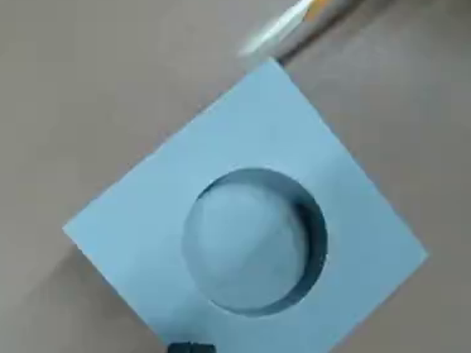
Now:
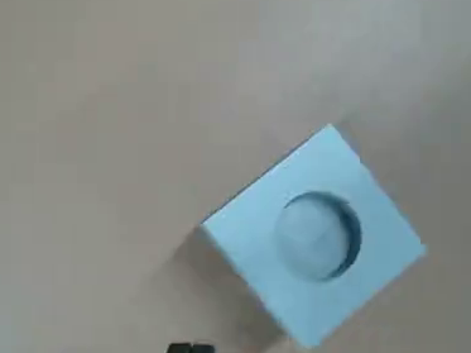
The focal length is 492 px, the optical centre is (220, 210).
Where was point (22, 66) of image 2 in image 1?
out of view
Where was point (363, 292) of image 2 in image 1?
[333, 334]
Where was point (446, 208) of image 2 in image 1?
[444, 189]
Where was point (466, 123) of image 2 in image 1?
[467, 70]
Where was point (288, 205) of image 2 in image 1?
[205, 195]
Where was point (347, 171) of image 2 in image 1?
[302, 134]
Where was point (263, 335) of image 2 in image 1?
out of view
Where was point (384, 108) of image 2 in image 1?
[354, 50]
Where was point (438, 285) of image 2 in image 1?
[437, 297]
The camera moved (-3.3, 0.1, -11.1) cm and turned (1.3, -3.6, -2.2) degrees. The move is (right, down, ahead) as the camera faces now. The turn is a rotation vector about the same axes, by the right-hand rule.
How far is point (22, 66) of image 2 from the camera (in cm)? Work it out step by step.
Same point in image 1: out of view, so can't triangulate
Estimated depth: about 34.5 cm
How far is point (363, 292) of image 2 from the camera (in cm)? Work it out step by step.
Same point in image 1: (333, 334)
Lens distortion: small
Without the rotation = (333, 334) rotated by (-1.3, 3.6, 2.2) degrees = (362, 353)
Parallax in y = 353 - 292 = 61 px
Pixels from centre = 353 - 210 = 143 px
Depth = (focal length * move down - pixels from centre * move ahead) / parallax = (492 * 0.1 - 143 * (-11.1)) / 61 = (49.2 - (-1587.3)) / 61 = 1636.5 / 61 = 26.8 cm
